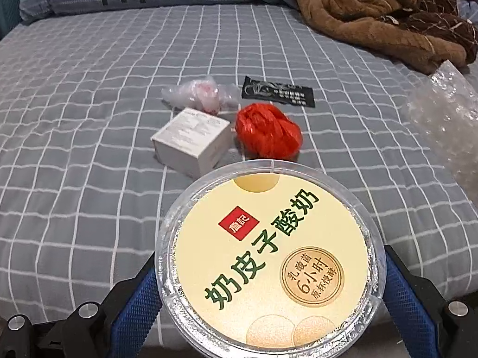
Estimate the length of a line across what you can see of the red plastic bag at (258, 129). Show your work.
Actual size ≈ 8.2 cm
Opposite edges: (235, 128), (301, 133)
Size in the image = √((301 - 235)² + (133 - 128)²) = 66 px
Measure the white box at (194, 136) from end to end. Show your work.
Actual size ≈ 8.1 cm
Opposite edges: (171, 167), (211, 116)
Size in the image = √((211 - 171)² + (167 - 116)²) = 65 px
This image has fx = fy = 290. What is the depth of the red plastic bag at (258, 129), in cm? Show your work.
Distance = focal length · actual size / size in the image = 290 · 8.2 / 66 = 36.0 cm
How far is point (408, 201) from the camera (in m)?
0.348
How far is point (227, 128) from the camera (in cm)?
34.3
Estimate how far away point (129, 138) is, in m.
0.349
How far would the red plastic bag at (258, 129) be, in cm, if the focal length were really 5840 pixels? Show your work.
Distance = focal length · actual size / size in the image = 5840 · 8.2 / 66 = 725.6 cm
